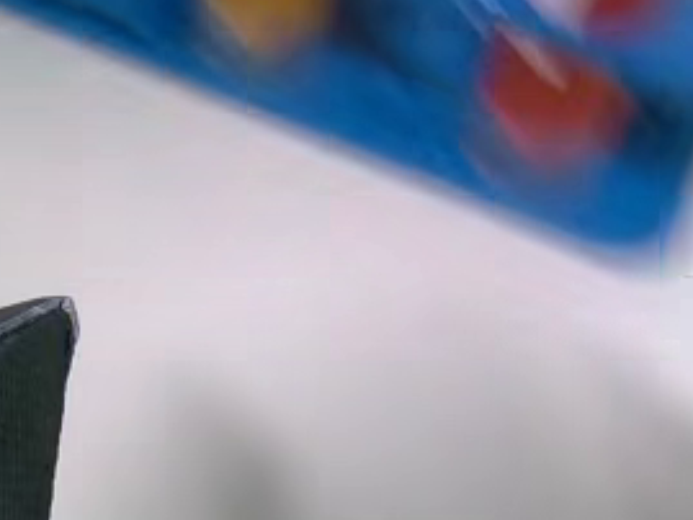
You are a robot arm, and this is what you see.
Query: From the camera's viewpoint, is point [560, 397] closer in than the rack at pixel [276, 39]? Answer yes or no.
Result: yes
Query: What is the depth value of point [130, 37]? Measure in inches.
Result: 9 in
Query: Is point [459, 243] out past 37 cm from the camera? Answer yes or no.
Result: no
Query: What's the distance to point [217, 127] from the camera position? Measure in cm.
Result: 22 cm
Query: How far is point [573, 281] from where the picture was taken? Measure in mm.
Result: 197 mm
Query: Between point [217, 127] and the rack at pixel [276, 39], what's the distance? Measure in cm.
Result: 2 cm
